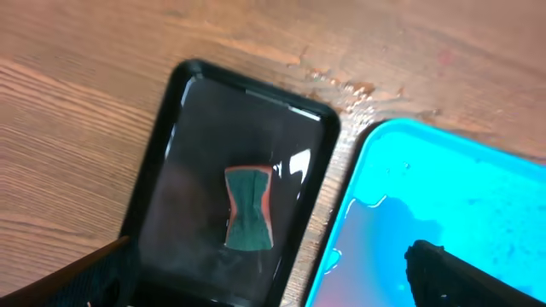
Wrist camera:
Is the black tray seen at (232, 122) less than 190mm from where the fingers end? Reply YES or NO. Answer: NO
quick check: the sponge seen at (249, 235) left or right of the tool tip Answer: left
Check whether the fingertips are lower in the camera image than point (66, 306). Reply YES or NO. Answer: NO
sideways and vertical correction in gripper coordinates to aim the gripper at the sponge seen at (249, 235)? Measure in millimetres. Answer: left: 27, down: 140
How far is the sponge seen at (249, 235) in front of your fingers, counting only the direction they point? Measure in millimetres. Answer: 161
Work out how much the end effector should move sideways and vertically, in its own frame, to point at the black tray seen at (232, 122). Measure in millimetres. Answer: left: 49, down: 37
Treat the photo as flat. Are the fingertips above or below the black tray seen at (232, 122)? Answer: below
